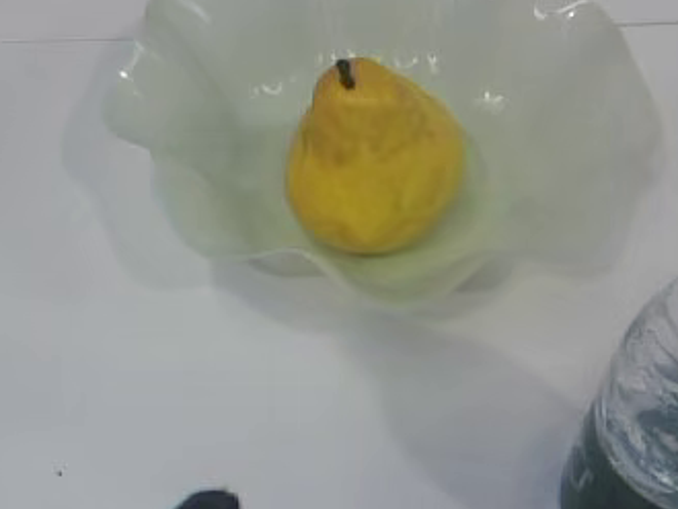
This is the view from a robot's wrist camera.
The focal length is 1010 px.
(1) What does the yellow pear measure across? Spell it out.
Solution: seven centimetres
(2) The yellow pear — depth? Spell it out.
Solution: thirty-eight centimetres
